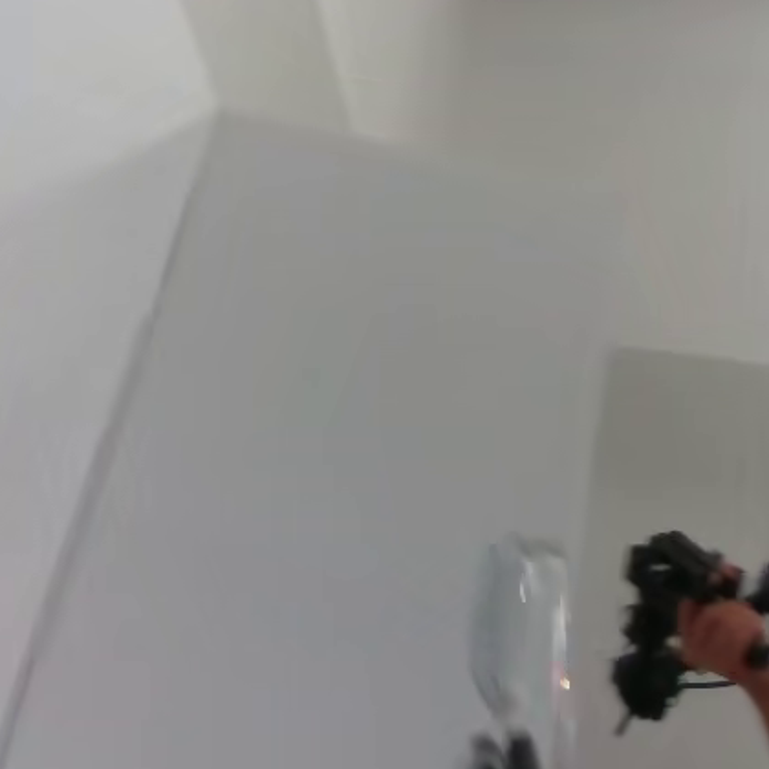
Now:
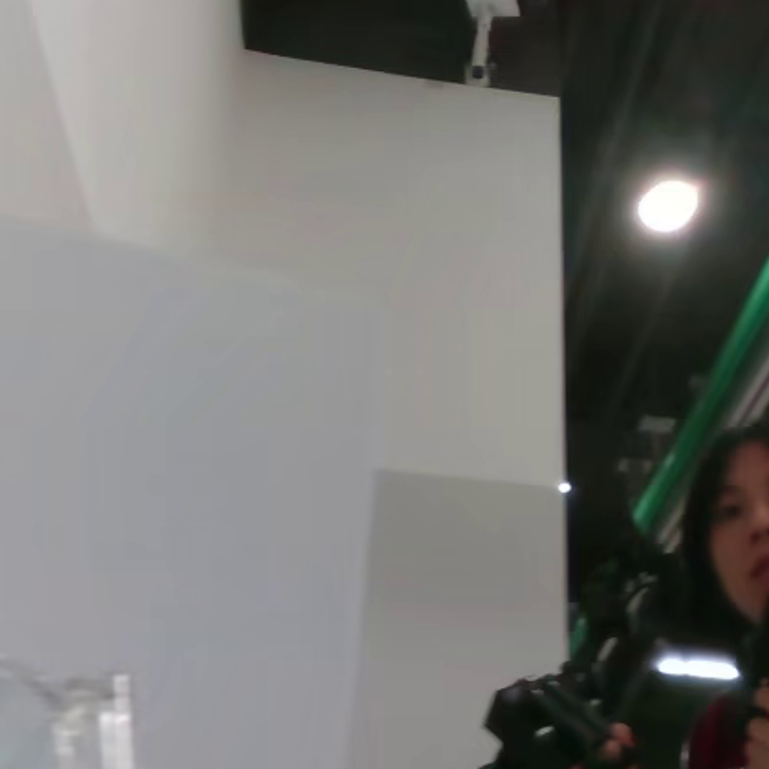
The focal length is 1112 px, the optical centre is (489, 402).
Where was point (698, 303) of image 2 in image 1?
out of view
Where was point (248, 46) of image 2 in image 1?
out of view
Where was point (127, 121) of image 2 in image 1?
[373, 0]
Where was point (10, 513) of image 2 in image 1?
[291, 389]
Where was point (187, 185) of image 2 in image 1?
[426, 57]
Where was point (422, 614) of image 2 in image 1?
[641, 481]
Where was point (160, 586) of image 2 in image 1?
[415, 458]
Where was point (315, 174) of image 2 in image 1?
[548, 39]
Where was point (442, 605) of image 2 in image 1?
[661, 473]
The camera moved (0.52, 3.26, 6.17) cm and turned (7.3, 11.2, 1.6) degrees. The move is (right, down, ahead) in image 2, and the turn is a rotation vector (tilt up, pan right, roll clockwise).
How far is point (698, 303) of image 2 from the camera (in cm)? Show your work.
In image 1: out of view, so can't triangulate
Estimated depth ≈ 583.7 cm
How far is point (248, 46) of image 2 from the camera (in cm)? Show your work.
In image 1: out of view, so can't triangulate
Estimated depth ≈ 298.1 cm
